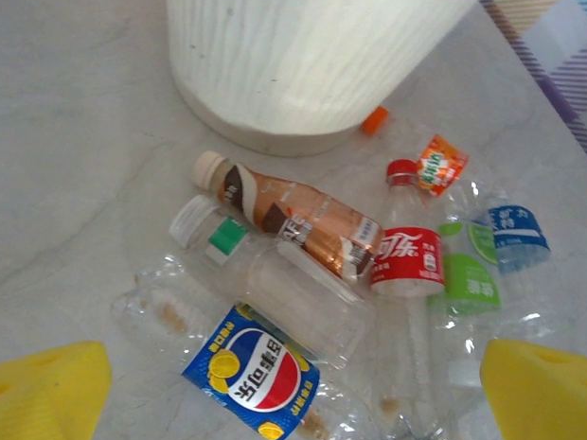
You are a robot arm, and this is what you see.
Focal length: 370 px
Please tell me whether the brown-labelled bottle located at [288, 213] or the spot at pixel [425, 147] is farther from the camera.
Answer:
The spot at pixel [425, 147].
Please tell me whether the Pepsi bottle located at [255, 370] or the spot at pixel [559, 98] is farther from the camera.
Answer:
The spot at pixel [559, 98].
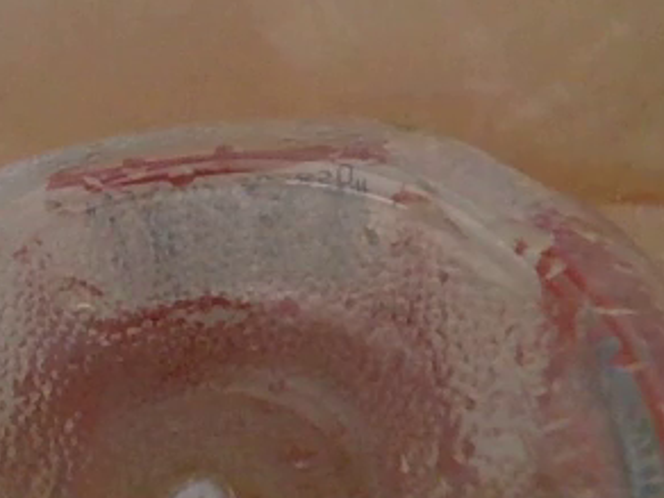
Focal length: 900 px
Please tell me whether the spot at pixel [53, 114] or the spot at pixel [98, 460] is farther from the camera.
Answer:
The spot at pixel [53, 114].
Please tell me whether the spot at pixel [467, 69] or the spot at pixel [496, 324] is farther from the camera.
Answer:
The spot at pixel [467, 69].
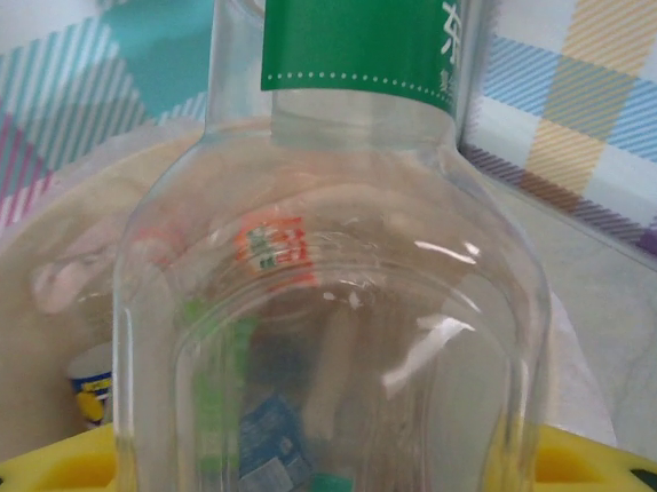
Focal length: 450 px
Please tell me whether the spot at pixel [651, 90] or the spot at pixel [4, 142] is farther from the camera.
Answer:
The spot at pixel [651, 90].
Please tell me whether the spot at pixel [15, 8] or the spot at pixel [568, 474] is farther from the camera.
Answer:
The spot at pixel [15, 8].
